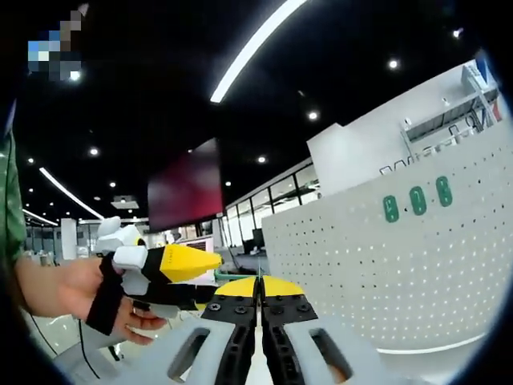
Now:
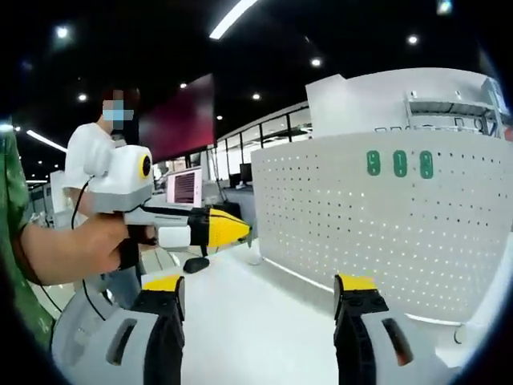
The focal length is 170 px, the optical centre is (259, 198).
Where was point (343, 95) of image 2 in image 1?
[344, 144]
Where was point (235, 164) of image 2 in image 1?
[247, 229]
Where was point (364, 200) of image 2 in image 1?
[386, 250]
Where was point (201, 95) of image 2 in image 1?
[207, 160]
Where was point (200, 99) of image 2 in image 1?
[206, 164]
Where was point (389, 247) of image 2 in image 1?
[421, 290]
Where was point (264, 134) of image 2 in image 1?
[274, 197]
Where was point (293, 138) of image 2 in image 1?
[303, 197]
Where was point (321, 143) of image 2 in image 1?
[332, 200]
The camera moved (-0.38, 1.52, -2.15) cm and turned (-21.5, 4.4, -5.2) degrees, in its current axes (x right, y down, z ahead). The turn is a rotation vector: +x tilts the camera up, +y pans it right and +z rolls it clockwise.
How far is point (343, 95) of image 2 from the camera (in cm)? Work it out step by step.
Match in image 1: (344, 144)
Lens distortion: too large to triangulate
Depth ≈ 212.5 cm
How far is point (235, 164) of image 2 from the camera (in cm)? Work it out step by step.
Match in image 1: (247, 229)
Lens distortion: small
Without the rotation = (247, 229) rotated by (21.5, -4.4, 5.2) degrees = (234, 163)
Parallax in x = 234 - 235 = -1 px, too small to triangulate
Depth ≈ 538.5 cm
